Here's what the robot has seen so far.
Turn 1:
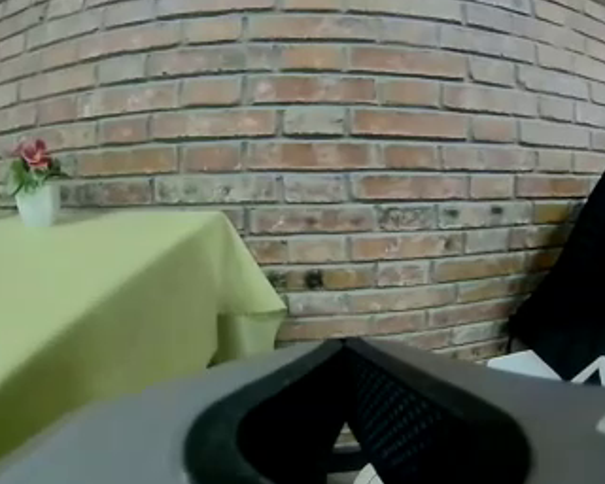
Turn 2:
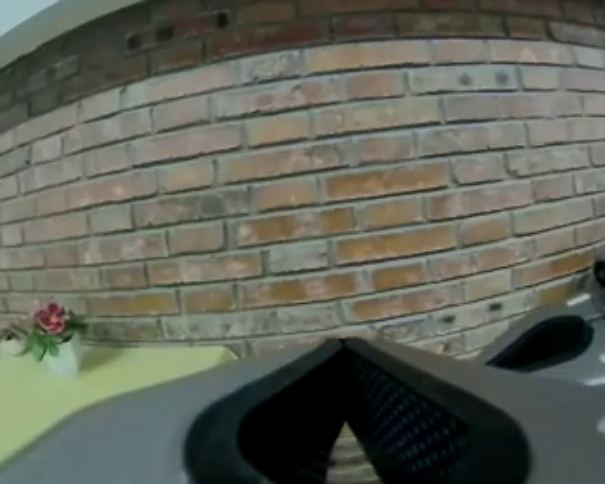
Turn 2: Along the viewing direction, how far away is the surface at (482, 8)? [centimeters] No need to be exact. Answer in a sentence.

Along the camera's viewing axis, the surface at (482, 8) is 39 centimeters out.

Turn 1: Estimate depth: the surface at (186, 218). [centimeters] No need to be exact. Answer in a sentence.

Relative to the camera, the surface at (186, 218) sits at a depth of 47 centimeters.

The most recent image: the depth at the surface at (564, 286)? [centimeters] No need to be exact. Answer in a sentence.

The depth of the surface at (564, 286) is 50 centimeters.

